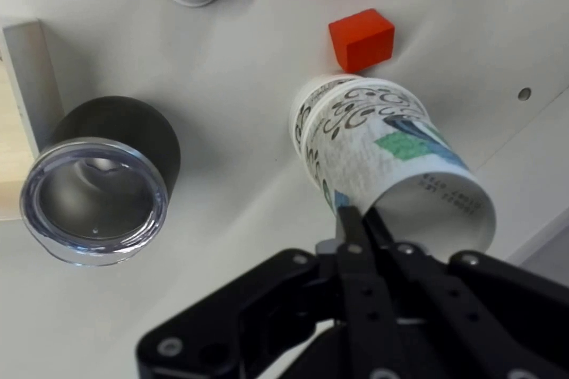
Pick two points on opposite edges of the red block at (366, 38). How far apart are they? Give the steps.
True size ≈ 4.9 cm
Opposite edges: (334, 50), (394, 29)
Size in the image = √((394 - 334)² + (50 - 29)²) = 64 px
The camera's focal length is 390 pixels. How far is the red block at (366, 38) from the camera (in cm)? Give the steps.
Depth = focal length × true size / size in the image = 390 × 4.9 / 64 = 29.9 cm
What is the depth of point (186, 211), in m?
0.378
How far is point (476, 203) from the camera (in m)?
0.177
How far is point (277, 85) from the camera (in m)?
0.337
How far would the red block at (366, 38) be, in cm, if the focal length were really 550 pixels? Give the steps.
Depth = focal length × true size / size in the image = 550 × 4.9 / 64 = 42.1 cm
